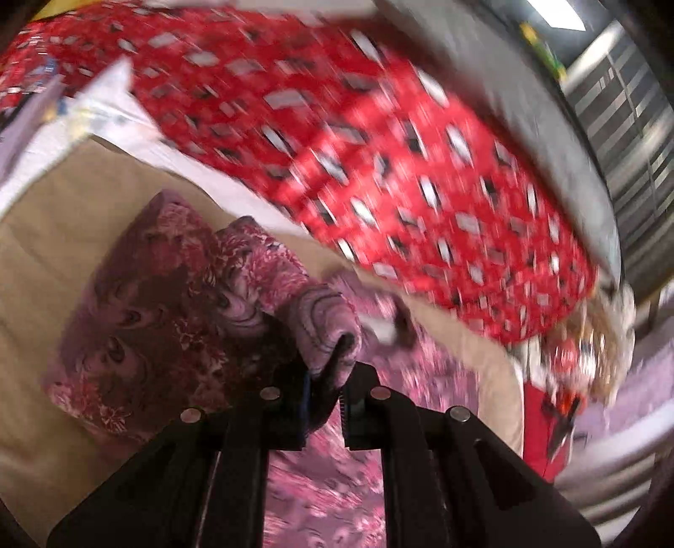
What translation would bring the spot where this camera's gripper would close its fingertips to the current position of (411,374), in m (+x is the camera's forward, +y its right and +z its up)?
(0.163, 0.106, -0.088)

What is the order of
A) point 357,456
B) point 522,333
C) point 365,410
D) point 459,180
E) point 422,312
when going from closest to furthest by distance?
point 365,410, point 357,456, point 459,180, point 422,312, point 522,333

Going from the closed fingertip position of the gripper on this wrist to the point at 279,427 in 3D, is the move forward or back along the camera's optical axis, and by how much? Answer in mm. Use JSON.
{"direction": "back", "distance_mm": 65}

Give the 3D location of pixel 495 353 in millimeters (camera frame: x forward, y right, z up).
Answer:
(451, 363, -167)

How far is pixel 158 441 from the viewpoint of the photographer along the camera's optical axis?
5.0 cm

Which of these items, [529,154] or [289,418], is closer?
[289,418]

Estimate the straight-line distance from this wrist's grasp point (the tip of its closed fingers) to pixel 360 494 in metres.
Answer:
0.188

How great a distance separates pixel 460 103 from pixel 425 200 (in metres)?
0.142

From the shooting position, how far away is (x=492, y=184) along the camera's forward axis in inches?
10.97

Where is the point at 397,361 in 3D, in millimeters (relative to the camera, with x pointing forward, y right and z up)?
(289, 85, -102)

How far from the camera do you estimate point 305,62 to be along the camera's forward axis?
8.69 inches

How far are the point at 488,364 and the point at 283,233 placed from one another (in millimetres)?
448

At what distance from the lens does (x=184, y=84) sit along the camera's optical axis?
9.53 inches

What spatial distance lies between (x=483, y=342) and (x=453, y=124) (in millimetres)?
408

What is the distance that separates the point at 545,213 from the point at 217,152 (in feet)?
1.641

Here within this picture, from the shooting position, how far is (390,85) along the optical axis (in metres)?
0.225

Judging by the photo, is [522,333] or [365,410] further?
[522,333]

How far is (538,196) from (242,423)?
0.418 metres

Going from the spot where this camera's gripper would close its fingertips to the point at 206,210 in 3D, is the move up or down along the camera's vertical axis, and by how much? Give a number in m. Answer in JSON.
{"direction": "up", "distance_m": 0.106}

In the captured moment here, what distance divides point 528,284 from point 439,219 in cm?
24.5

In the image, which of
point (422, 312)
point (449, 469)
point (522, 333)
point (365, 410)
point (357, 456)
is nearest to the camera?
point (449, 469)

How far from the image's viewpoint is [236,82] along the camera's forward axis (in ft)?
0.799

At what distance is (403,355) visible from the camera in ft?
0.975

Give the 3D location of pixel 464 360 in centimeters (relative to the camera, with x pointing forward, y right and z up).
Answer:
(37.9, 23.3, -14.4)

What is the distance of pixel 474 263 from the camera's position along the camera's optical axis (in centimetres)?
38.0

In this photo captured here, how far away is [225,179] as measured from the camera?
0.346 m
